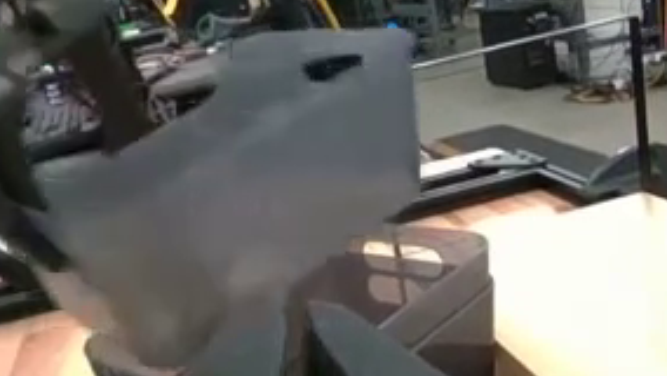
Operator: The point at (x=482, y=203) vs the point at (x=611, y=215): is the first one nearer the camera?
Robot: no
Operator: Could you check if the point at (x=583, y=198) is closer to the camera than 40 cm?
Robot: no
Operator: From the camera, how far is the point at (x=647, y=372) in centimeters? Number only.
Robot: 40.9
Operator: The point at (x=585, y=64) further away than the point at (x=433, y=17)?
Robot: no
Operator: What distance is the point at (x=654, y=358) from the camera at in centimeters? Number only.
Robot: 41.9
Operator: how far the point at (x=647, y=372) from the point at (x=433, y=17)
In centimeters, please. Number only.
Robot: 452.5
